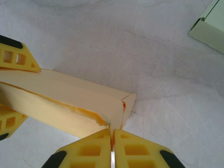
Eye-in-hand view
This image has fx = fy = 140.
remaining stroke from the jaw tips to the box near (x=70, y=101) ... 2cm
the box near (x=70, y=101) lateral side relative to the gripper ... Left
